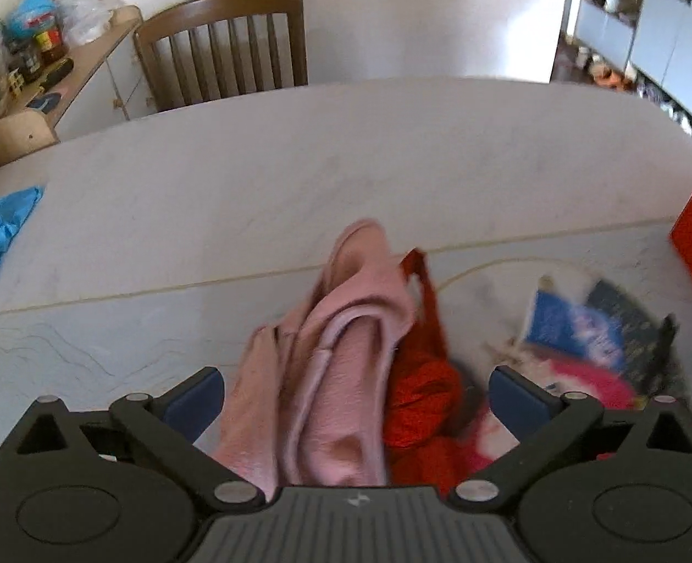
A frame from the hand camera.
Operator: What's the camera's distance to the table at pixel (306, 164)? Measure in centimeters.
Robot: The table at pixel (306, 164) sits about 40.8cm away.
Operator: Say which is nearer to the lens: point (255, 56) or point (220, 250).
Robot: Point (220, 250), it seems.
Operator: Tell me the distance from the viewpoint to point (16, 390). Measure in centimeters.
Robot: Point (16, 390) sits about 27.2cm away.
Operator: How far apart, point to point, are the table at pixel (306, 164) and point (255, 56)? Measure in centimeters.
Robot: approx 78.2cm
